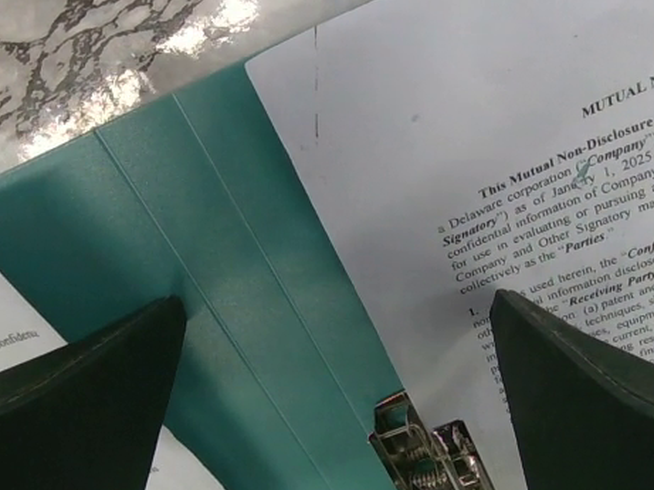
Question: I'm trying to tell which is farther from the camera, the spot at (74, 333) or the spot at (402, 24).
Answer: The spot at (74, 333).

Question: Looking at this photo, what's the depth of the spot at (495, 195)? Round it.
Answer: ~14 cm.

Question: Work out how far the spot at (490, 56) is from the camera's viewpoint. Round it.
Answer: ~13 cm.

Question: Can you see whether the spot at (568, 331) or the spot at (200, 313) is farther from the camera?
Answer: The spot at (200, 313).

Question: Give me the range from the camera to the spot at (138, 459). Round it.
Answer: ~12 cm.

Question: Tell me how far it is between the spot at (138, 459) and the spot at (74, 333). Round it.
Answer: ~5 cm.

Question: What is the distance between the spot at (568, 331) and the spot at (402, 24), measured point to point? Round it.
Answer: ~8 cm.

